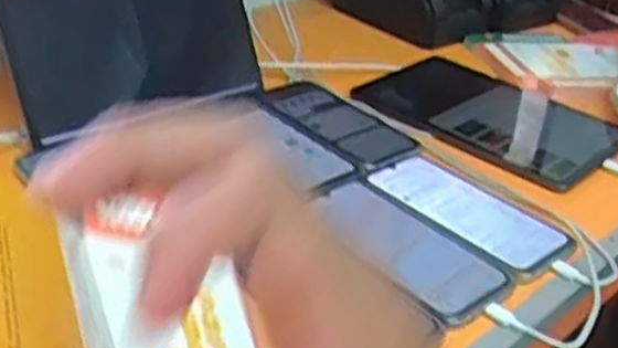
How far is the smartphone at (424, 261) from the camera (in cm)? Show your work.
Opposite edges: (321, 196), (481, 302)
Physical size across the view ~ 14.7 cm
Apparent size = sqrt((481 - 321)**2 + (302 - 196)**2) = 192 px
Focal length ~ 820 px
Distance from the camera = focal length * physical size / apparent size = 820 * 14.7 / 192 = 62.8 cm
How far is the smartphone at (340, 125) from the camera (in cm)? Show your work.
Opposite edges: (281, 88), (396, 157)
Physical size across the view ~ 13.2 cm
Apparent size = sqrt((396 - 281)**2 + (157 - 88)**2) = 134 px
Distance from the camera = focal length * physical size / apparent size = 820 * 13.2 / 134 = 80.8 cm
